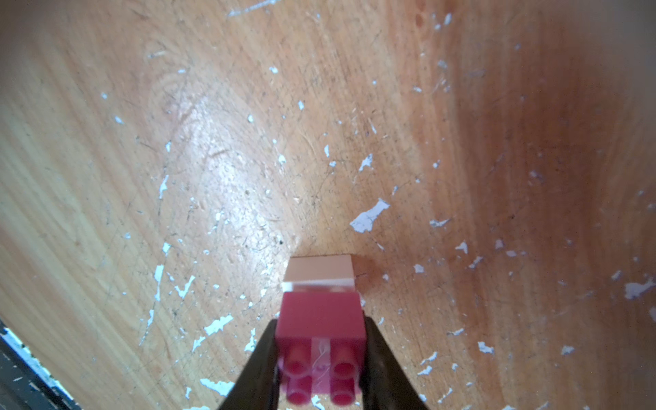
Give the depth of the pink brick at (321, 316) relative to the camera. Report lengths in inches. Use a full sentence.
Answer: The distance from the camera to the pink brick at (321, 316) comes out to 3.3 inches.
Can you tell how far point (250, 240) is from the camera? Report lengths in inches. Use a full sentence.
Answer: Point (250, 240) sits 4.6 inches from the camera.
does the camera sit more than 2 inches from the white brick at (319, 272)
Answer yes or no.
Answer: Yes.
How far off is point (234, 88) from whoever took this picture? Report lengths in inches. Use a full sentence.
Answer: Seen from the camera, point (234, 88) lies at a depth of 3.8 inches.
